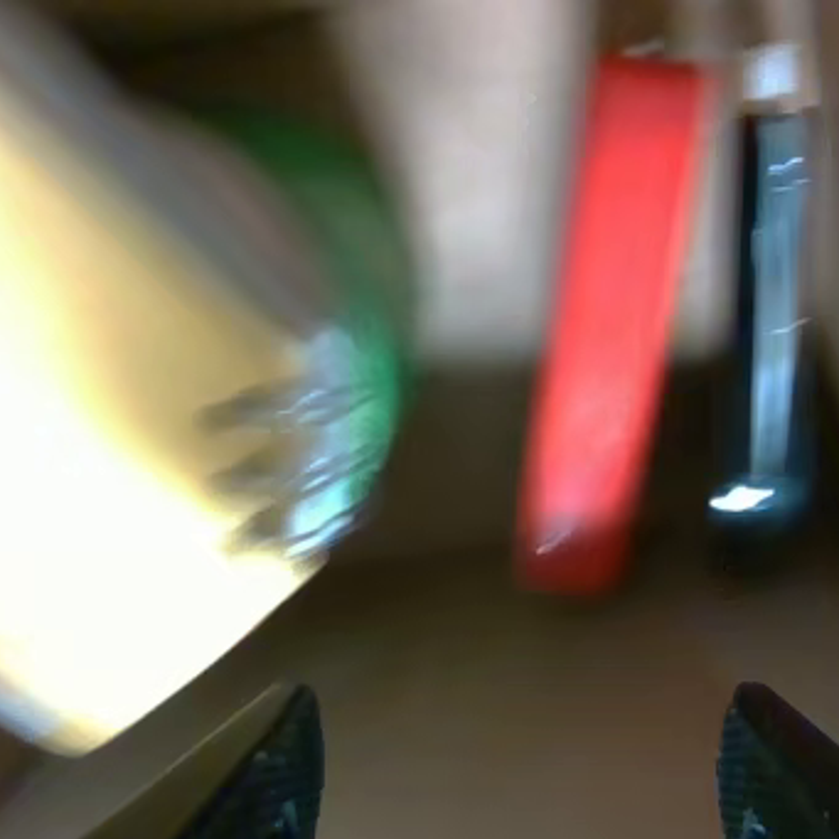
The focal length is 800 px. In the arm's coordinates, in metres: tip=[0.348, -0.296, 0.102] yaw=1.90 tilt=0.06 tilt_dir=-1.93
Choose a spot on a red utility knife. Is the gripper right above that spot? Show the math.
Red utility knife: at (601, 372)
Spot straight below the gripper: (524, 462)
Offset right in the image ~ 0.014 m
Offset up in the image ~ 0.020 m
Image right, in the arm's axes = (cos(yaw), sin(yaw)) = (cos(1.90), sin(1.90)) = (-0.323, 0.946)
Image up, in the arm's axes = (-sin(yaw), cos(yaw)) = (-0.946, -0.323)
Move = offset right * image right + offset up * image up = 0.014 * (-0.323, 0.946) + 0.020 * (-0.946, -0.323) = (-0.023, 0.007) m
Target = tip + move = (0.348, -0.296) + (-0.023, 0.007) = (0.325, -0.289) m
Length of the move = sqrt((-0.023)**2 + 0.007**2) = 0.024 m
Lined up (within 0.02 m)? 0.024 >= 0.02, so no
